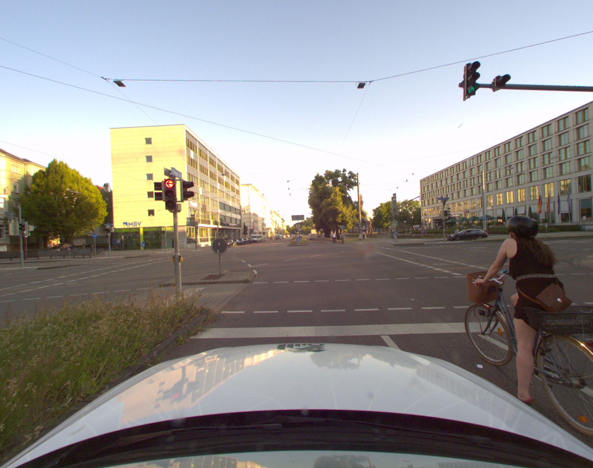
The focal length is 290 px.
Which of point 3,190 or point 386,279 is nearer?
point 386,279

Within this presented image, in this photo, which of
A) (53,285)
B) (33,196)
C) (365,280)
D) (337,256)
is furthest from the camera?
(33,196)

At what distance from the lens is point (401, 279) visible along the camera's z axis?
9.76 m

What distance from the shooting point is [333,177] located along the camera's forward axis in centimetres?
6694

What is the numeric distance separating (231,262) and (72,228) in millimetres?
42624

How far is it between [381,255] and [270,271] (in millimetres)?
8791

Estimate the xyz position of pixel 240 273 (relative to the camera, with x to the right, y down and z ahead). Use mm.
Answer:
(-2213, 1560, 11570)

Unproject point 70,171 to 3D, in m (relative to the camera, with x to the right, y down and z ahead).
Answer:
(-38.22, -10.39, 49.06)

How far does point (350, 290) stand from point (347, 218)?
50.9m

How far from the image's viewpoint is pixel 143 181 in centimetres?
5359

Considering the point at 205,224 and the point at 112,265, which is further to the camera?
the point at 205,224

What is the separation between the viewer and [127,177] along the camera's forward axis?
176 ft

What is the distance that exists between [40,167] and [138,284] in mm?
60979

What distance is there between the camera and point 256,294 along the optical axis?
768 cm

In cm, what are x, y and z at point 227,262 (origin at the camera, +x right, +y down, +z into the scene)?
(-422, 176, 1779)

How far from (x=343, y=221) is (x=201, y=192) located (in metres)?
30.7

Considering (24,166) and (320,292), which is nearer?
(320,292)

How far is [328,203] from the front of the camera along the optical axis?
60.2 m

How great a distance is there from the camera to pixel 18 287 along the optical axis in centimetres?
1230

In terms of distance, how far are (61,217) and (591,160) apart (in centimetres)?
9157

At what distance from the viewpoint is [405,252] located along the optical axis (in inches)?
769

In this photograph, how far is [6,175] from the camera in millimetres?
47224

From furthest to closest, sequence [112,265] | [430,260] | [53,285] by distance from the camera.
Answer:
[112,265], [430,260], [53,285]
